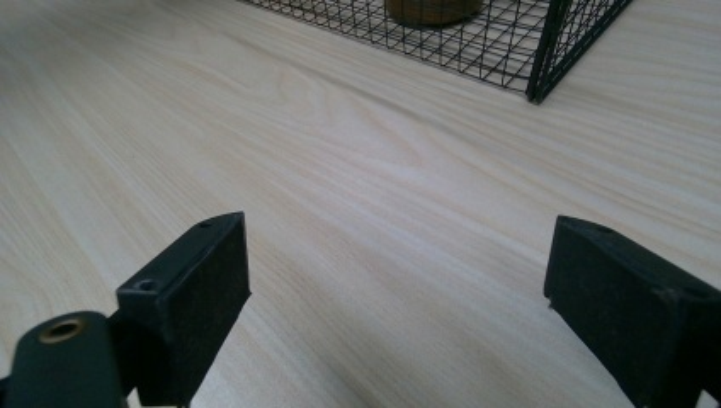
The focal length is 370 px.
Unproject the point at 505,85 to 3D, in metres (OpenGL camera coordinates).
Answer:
(0.080, 0.064, -0.201)

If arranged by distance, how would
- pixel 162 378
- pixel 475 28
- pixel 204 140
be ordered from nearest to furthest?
pixel 162 378 < pixel 204 140 < pixel 475 28

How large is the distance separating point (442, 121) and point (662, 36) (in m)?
0.144

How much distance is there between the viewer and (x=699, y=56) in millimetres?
197

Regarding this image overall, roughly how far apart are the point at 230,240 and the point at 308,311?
61mm

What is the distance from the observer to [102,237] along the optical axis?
0.567ft

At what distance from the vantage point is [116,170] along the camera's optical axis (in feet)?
0.660

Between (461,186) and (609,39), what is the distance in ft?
0.476

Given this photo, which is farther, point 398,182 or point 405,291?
point 398,182

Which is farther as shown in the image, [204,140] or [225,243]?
[204,140]

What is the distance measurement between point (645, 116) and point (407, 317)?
0.498 feet

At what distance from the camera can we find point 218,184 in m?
0.184

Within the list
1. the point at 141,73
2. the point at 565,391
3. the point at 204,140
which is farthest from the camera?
the point at 141,73

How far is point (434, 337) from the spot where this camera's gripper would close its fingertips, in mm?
44

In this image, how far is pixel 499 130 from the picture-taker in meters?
0.182

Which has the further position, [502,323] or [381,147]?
[381,147]

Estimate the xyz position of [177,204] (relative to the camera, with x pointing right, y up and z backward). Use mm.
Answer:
(-89, -1, -180)

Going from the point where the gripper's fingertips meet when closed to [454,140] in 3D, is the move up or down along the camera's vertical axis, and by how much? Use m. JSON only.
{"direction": "up", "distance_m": 0.038}

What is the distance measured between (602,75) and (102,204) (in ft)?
0.887

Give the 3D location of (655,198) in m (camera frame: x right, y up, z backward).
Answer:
(0.119, 0.002, -0.147)

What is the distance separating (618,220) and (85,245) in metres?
0.231

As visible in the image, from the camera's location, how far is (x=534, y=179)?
16.1 cm

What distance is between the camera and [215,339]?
0.267 feet

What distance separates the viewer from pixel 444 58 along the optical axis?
22.5 cm

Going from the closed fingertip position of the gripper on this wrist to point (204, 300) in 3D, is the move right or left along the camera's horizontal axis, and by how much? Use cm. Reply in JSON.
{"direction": "left", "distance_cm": 4.1}

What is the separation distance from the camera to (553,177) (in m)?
0.160

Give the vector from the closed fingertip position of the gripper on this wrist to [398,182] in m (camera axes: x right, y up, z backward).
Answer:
(0.009, 0.016, -0.058)
